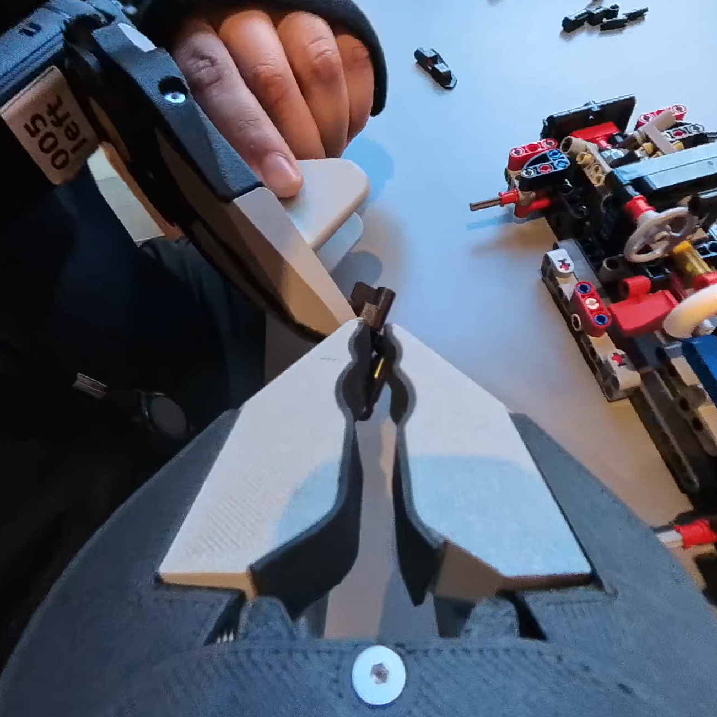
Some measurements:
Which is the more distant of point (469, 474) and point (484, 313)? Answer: Point (484, 313).
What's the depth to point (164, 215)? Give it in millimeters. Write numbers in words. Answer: Two hundred eleven millimetres.
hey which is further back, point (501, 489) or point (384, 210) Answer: Point (384, 210).
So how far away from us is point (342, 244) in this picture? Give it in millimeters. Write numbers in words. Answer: One hundred ninety-five millimetres.
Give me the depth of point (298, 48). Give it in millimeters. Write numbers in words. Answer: One hundred seventy-seven millimetres.
